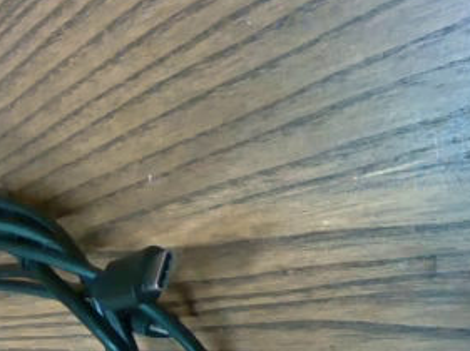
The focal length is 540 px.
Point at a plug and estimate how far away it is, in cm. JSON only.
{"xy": [127, 284], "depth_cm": 14.0}
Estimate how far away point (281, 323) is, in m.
0.14
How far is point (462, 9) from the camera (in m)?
0.10
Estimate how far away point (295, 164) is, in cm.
12.8
